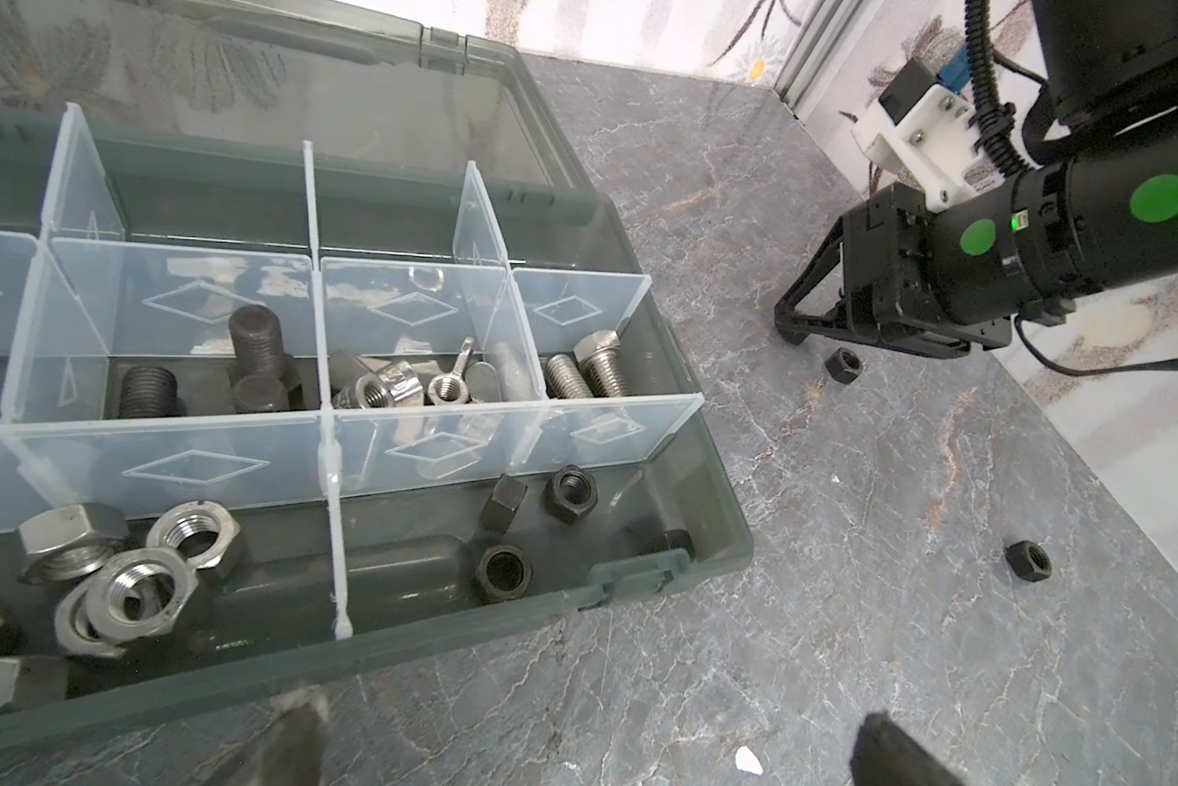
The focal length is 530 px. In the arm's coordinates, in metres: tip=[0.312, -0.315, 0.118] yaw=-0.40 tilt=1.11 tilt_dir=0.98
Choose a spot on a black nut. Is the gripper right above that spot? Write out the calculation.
Black nut: pixel (842, 363)
Where the gripper would land: (465, 781)
Offset right in the picture ~ 0.223 m
Offset up in the picture ~ 0.226 m
Picture right, in the arm's axes = (cos(yaw), sin(yaw)) = (cos(-0.40), sin(-0.40)) = (0.921, -0.389)
Picture up, in the arm's axes = (-sin(yaw), cos(yaw)) = (0.389, 0.921)
Move = offset right * picture right + offset up * picture up = 0.223 * (0.921, -0.389) + 0.226 * (0.389, 0.921) = (0.293, 0.121) m
Goal = tip + move = (0.312, -0.315) + (0.293, 0.121) = (0.605, -0.194) m
Length of the move = sqrt(0.293**2 + 0.121**2) = 0.317 m
Lined up (within 0.02 m)? 0.317 >= 0.02, so no
